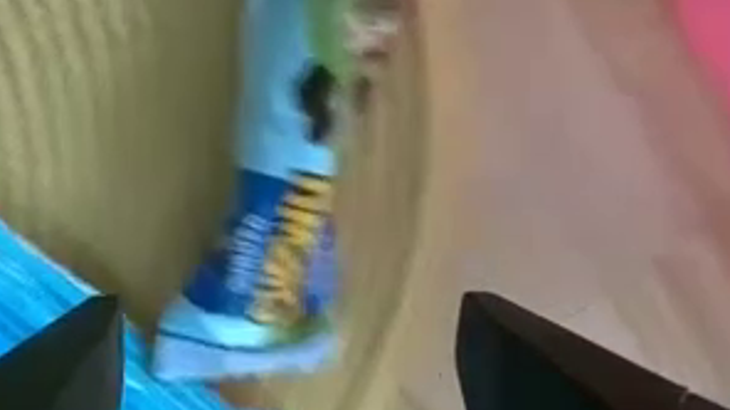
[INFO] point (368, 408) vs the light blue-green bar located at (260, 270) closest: the light blue-green bar located at (260, 270)
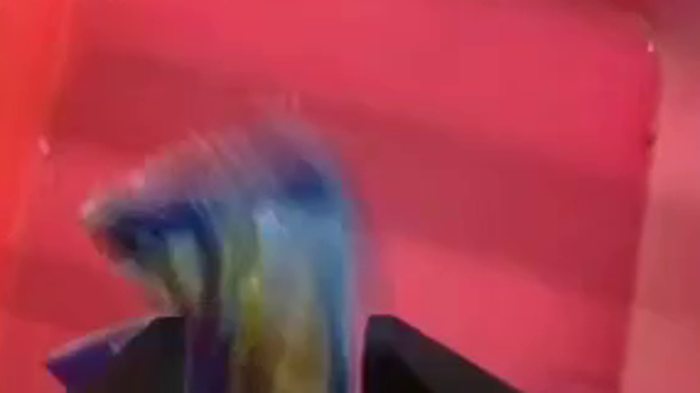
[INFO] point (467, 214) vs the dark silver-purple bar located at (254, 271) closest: the dark silver-purple bar located at (254, 271)
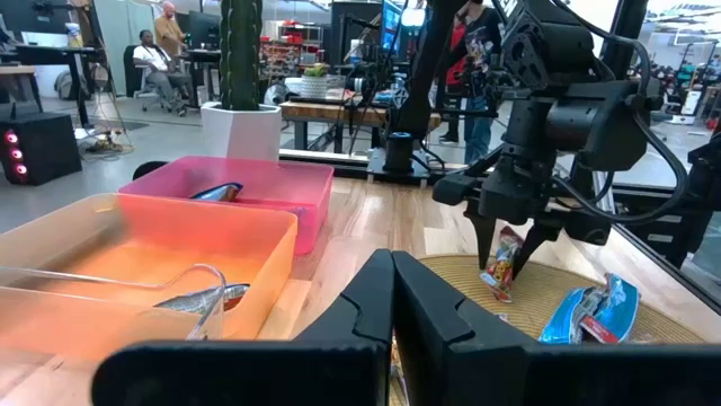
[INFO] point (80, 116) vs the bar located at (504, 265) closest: the bar located at (504, 265)
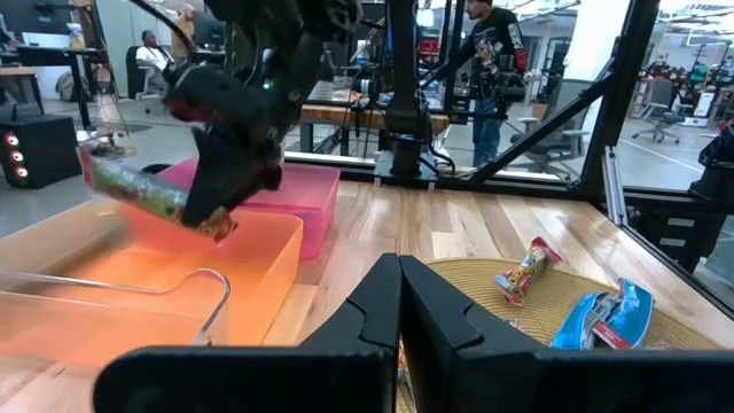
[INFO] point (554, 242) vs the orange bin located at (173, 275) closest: the orange bin located at (173, 275)
